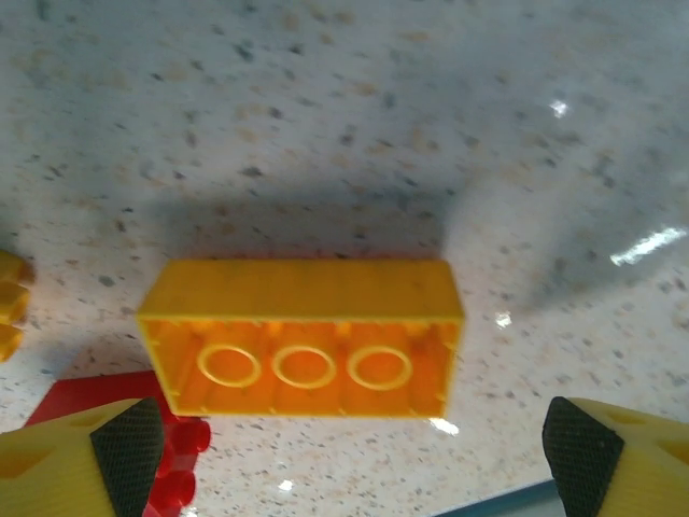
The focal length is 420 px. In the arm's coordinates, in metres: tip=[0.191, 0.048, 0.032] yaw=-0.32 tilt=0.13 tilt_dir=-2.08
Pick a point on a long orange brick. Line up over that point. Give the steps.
Long orange brick: at (306, 336)
Spot straight below the gripper: (352, 406)
Gap right in the image ≈ -0.009 m
Gap up in the image ≈ 0.019 m
Image right, in the arm's axes = (cos(yaw), sin(yaw)) = (cos(-0.32), sin(-0.32)) = (0.949, -0.315)
Image up, in the arm's axes = (-sin(yaw), cos(yaw)) = (0.315, 0.949)
Move = gap right × image right + gap up × image up = -0.009 × (0.949, -0.315) + 0.019 × (0.315, 0.949) = (-0.003, 0.021) m
New position = tip + move = (0.191, 0.048) + (-0.003, 0.021) = (0.188, 0.069) m
Distance to move = √((-0.003)² + 0.021²) = 0.021 m
Lined up before moving (within 0.02 m)? 0.021 ≥ 0.02, so no
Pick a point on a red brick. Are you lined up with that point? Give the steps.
Red brick: at (178, 474)
Spot straight below the gripper: (352, 406)
Gap right in the image ≈ -0.049 m
Gap up in the image ≈ -0.033 m
Image right, in the arm's axes = (cos(yaw), sin(yaw)) = (cos(-0.32), sin(-0.32)) = (0.949, -0.315)
Image up, in the arm's axes = (-sin(yaw), cos(yaw)) = (0.315, 0.949)
Move = gap right × image right + gap up × image up = -0.049 × (0.949, -0.315) + (-0.033) × (0.315, 0.949) = (-0.057, -0.016) m
New position = tip + move = (0.191, 0.048) + (-0.057, -0.016) = (0.134, 0.032) m
Distance to move = √((-0.057)² + (-0.016)²) = 0.059 m
Lined up (within 0.02 m)? 0.059 ≥ 0.02, so no
